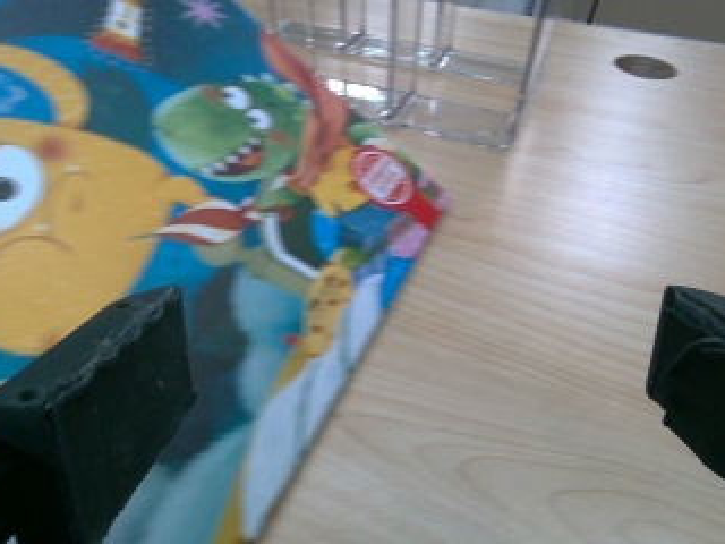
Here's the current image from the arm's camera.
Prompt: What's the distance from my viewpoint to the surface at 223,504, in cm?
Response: 15.0 cm

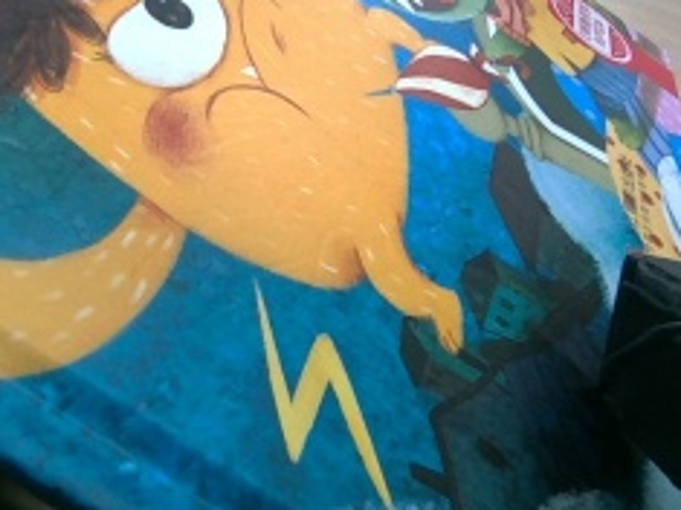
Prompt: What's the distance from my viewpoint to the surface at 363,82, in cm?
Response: 9.6 cm

